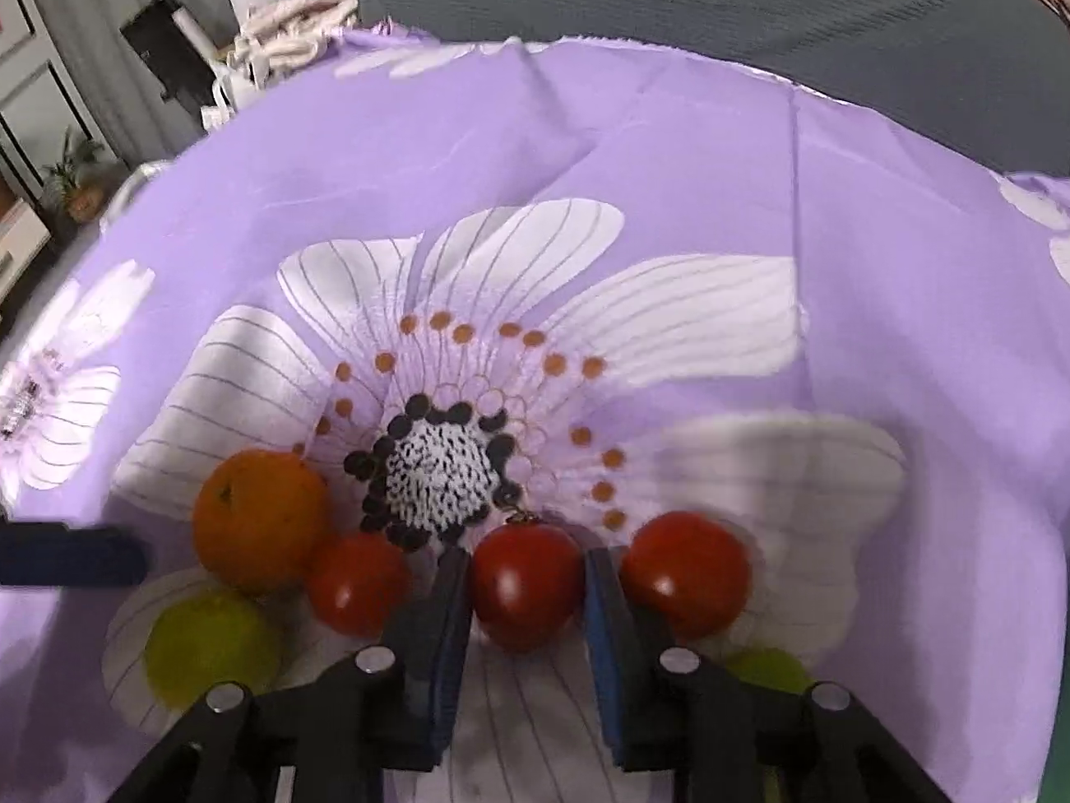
Measuring horizontal pixel position from the image's left edge, is the brighter red tomato at (526, 570) farther from that edge than the orange fruit at (261, 515)?
yes
If the left and right halves of the photo were swapped, would the green fruit at (210, 638) end up in the right half?
yes
If the gripper were lined up over the brighter red tomato at (526, 570) but meant to reach the orange fruit at (261, 515), which way should it shift in the image, left or right?
left
